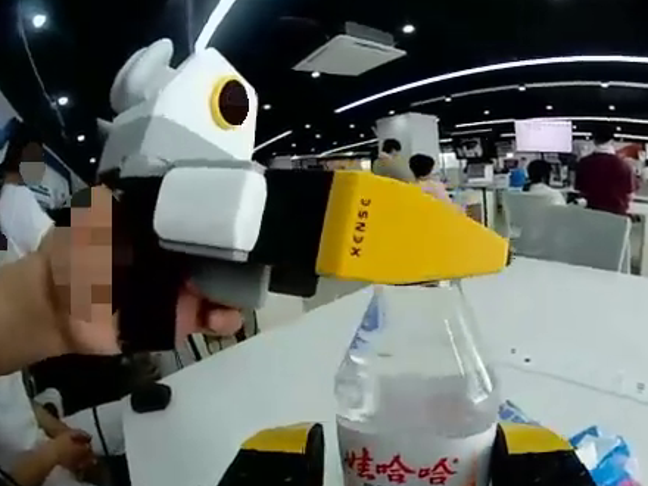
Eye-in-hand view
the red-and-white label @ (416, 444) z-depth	7 cm
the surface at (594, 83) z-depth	302 cm
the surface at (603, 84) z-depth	293 cm
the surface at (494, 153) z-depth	340 cm
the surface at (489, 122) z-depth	501 cm
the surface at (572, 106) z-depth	394 cm
